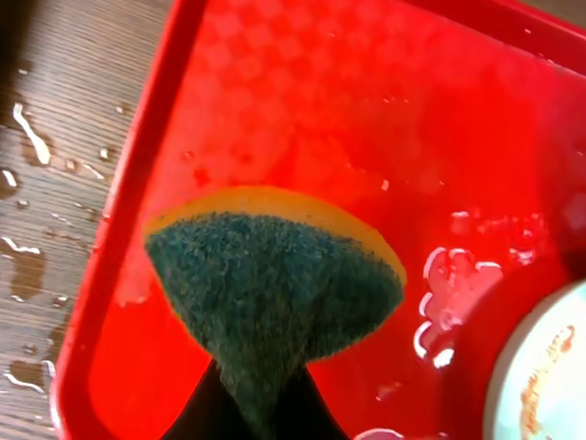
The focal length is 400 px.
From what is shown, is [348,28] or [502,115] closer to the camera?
[348,28]

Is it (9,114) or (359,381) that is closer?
(9,114)

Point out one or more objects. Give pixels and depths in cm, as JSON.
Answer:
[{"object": "green-faced sponge", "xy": [271, 281], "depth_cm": 7.2}]

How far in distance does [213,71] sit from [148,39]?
0.121ft

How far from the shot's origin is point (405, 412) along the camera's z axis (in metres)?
0.230

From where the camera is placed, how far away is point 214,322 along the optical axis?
0.234 ft

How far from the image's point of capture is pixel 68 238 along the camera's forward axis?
19.1 cm

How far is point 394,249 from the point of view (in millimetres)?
227

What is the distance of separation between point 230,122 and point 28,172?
0.104 m

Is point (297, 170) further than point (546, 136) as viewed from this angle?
No

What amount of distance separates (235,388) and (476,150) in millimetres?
217

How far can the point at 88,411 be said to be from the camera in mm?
189

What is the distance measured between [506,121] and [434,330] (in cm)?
12.9

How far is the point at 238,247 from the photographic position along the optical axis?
7.3cm

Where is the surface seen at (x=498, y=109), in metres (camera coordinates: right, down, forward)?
(0.119, -0.064, 0.240)

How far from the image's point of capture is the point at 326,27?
21.7 centimetres

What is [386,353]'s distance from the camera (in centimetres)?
22.7

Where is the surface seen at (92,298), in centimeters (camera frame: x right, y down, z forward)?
(-9.6, 3.8, 18.2)
